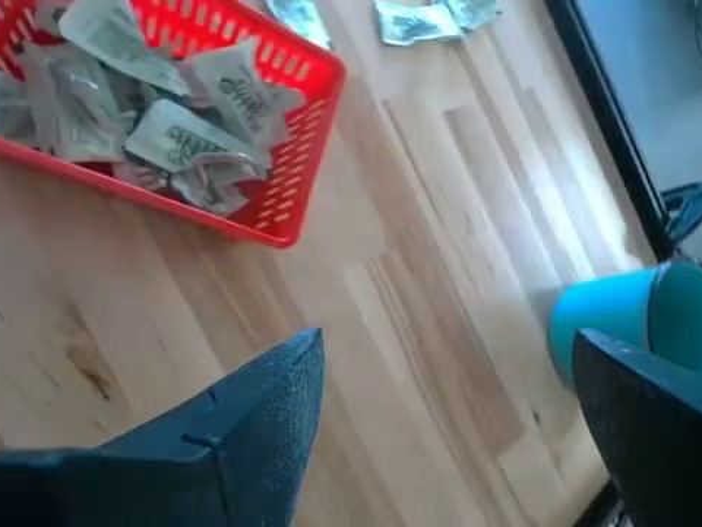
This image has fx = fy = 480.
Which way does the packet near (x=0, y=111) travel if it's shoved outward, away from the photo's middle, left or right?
left
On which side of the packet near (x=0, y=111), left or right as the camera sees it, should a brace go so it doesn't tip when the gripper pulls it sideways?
right
